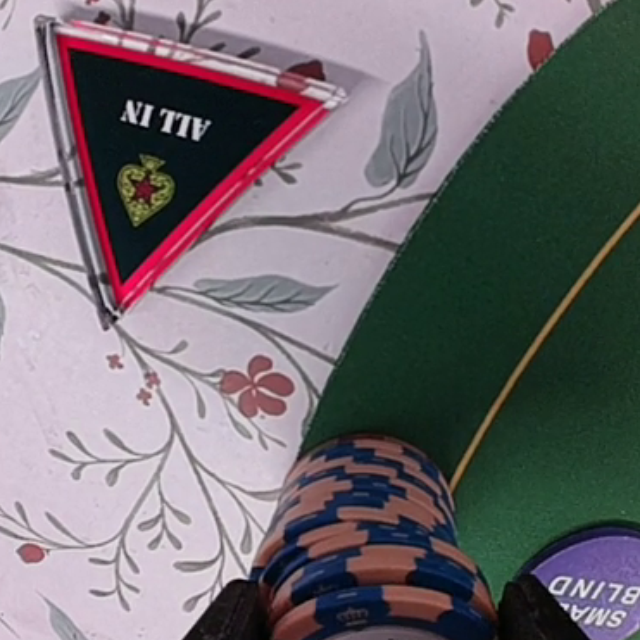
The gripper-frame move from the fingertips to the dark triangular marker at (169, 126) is 2 inches to the left, 3 inches up and 2 inches forward.
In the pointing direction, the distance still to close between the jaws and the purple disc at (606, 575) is 1 inch.
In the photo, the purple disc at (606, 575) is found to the right of the gripper.
